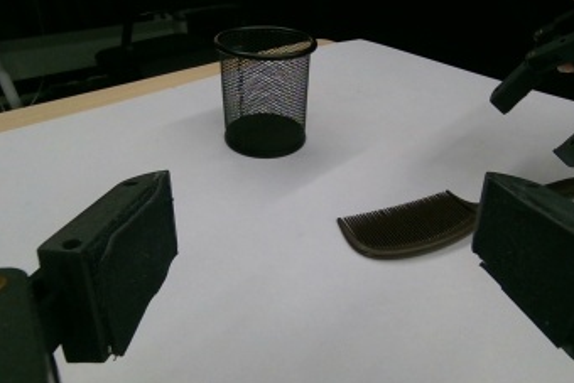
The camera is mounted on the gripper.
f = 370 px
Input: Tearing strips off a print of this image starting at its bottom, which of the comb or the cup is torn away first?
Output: the comb
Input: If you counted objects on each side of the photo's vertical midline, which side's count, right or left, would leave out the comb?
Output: left
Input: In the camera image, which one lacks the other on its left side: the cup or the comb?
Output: the cup
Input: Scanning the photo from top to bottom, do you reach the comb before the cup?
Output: no
